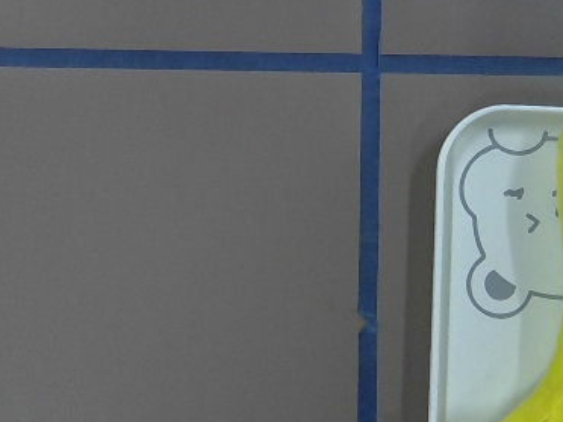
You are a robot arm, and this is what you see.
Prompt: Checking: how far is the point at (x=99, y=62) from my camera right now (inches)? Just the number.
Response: 14.2

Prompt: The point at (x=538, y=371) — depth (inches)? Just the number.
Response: 14.9

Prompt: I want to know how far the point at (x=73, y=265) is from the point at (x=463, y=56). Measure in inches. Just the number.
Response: 9.1

